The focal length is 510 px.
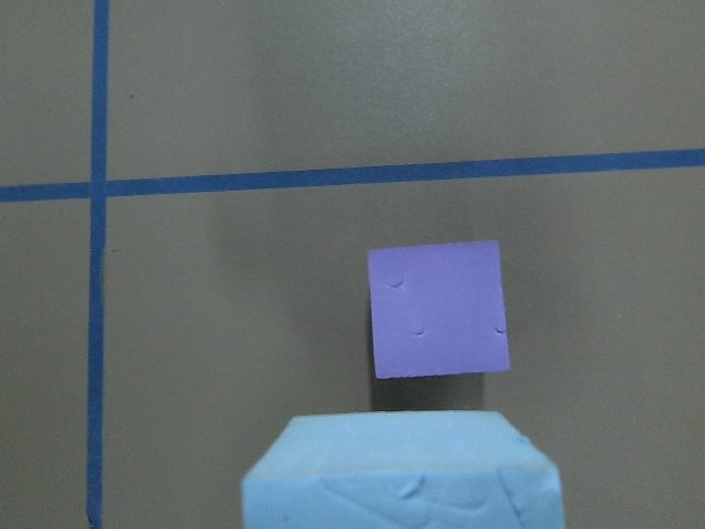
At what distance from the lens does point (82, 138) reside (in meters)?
0.319

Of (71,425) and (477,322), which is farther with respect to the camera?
(71,425)

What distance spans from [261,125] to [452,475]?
24.1 cm

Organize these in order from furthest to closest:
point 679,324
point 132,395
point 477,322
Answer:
point 132,395
point 679,324
point 477,322

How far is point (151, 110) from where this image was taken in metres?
0.317

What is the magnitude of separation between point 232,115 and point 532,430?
25.7 cm

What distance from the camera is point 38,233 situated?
0.318 meters

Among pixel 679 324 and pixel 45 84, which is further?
pixel 45 84

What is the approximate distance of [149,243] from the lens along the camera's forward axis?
312mm

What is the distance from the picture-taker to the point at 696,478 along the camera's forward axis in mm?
281

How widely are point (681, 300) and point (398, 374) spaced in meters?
0.176

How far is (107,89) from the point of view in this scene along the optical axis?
12.60 inches

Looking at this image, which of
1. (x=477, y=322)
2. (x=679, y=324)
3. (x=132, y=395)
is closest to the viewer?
(x=477, y=322)

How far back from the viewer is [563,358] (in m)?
0.290

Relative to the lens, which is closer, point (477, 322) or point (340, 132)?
point (477, 322)

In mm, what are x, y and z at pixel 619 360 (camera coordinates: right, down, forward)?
(151, 56, 288)

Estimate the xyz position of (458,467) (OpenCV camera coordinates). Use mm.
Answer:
(28, 55, 135)

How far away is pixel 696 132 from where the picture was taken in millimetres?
292

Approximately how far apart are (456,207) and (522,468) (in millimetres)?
189

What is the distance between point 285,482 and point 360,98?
0.235 metres

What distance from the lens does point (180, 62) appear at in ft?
1.041

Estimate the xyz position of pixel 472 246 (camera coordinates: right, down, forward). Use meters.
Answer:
(0.056, -0.008, 0.238)

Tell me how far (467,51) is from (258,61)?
12.7 cm
